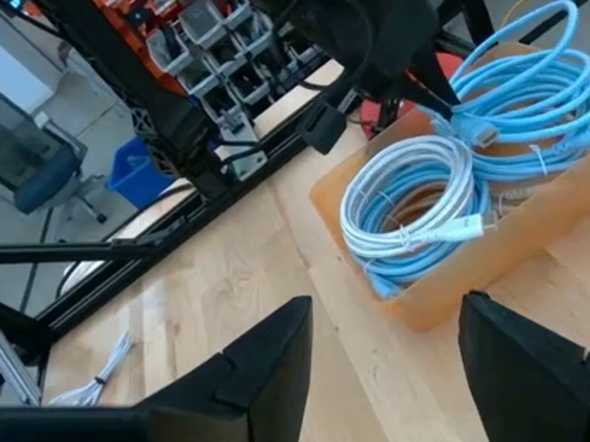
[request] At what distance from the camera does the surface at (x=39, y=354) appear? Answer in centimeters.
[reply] 72.6 cm
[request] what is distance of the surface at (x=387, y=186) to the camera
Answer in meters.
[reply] 0.451 m
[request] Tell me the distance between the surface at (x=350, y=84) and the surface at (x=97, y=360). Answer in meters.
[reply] 0.523 m
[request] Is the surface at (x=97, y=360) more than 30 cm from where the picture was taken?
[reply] yes
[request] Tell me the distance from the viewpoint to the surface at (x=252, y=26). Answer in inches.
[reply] 87.2 in
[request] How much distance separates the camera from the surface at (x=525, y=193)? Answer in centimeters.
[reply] 36.2 cm
